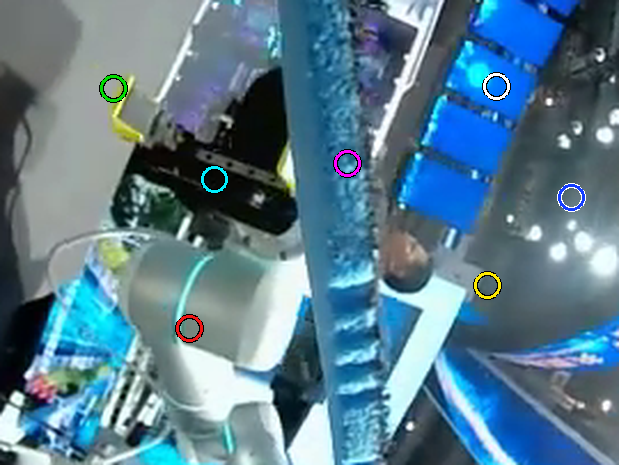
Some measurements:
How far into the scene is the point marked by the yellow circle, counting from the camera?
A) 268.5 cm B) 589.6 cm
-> B
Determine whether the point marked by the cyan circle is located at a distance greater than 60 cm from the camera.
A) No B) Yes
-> A
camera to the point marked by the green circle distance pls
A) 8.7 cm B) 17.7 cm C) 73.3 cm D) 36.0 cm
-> C
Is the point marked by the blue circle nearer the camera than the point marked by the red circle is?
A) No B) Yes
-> A
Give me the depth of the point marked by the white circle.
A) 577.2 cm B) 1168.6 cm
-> A
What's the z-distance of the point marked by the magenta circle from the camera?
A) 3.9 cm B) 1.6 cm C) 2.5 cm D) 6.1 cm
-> D
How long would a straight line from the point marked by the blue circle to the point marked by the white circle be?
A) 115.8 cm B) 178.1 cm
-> B
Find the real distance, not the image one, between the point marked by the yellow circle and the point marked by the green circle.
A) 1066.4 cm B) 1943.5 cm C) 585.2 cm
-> C
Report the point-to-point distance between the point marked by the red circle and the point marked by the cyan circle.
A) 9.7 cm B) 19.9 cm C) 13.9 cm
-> B
